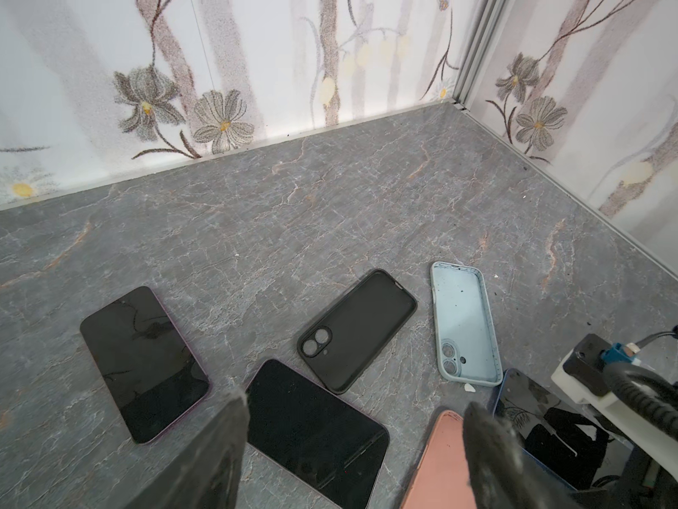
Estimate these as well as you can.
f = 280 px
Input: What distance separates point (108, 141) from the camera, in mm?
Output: Roughly 443 mm.
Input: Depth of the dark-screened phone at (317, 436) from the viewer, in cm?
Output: Its depth is about 27.3 cm.
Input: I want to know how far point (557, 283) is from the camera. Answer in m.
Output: Looks like 0.402 m.
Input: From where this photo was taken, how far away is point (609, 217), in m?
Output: Around 0.553 m.
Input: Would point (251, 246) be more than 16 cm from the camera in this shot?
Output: yes
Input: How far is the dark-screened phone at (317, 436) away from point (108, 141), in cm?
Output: Straight line: 48.5 cm.
